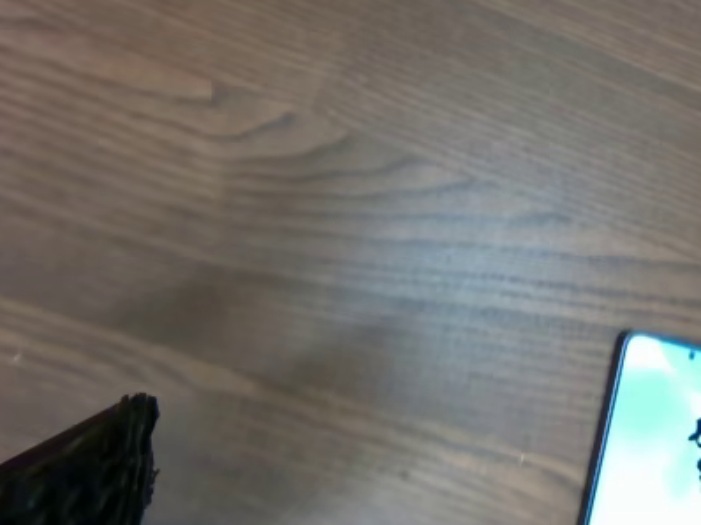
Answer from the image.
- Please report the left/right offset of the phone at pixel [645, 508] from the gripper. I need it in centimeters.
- Right 10.3cm.
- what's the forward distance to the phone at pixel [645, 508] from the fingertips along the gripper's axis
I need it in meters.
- 0.122m.
